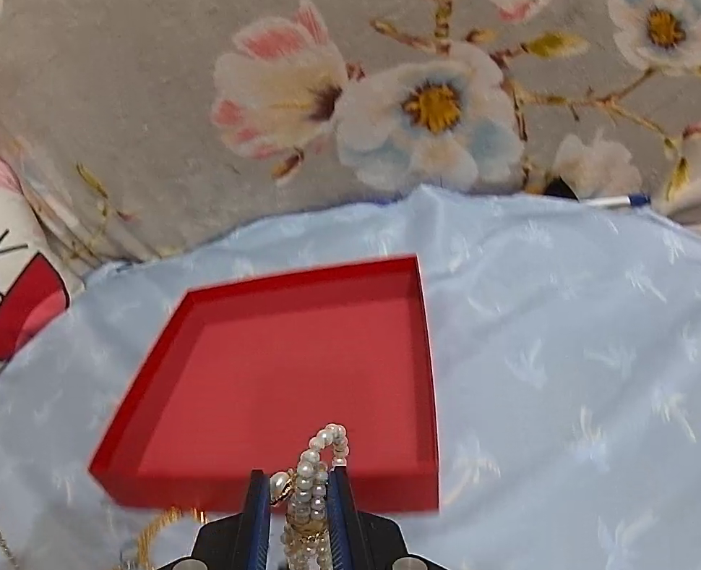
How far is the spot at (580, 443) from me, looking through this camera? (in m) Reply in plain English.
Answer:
The spot at (580, 443) is at a depth of 0.264 m.
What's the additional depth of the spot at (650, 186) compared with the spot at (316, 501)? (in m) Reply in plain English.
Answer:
The range offset of the spot at (650, 186) beyond the spot at (316, 501) is 0.375 m.
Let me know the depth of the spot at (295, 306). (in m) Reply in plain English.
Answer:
The spot at (295, 306) lies at roughly 0.458 m from the camera.
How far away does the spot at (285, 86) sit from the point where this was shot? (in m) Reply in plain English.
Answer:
From the viewpoint of this photo, the spot at (285, 86) is 0.486 m away.
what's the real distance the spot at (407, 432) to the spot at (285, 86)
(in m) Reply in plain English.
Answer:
Straight-line distance, the spot at (407, 432) to the spot at (285, 86): 0.399 m.
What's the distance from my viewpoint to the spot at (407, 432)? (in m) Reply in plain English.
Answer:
Measured from the camera, the spot at (407, 432) is 0.304 m away.
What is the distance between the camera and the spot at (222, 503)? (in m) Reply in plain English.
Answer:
In camera coordinates, the spot at (222, 503) has a depth of 0.256 m.
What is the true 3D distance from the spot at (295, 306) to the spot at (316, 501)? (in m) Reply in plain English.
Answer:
Measured in 3D, the distance from the spot at (295, 306) to the spot at (316, 501) is 0.348 m.
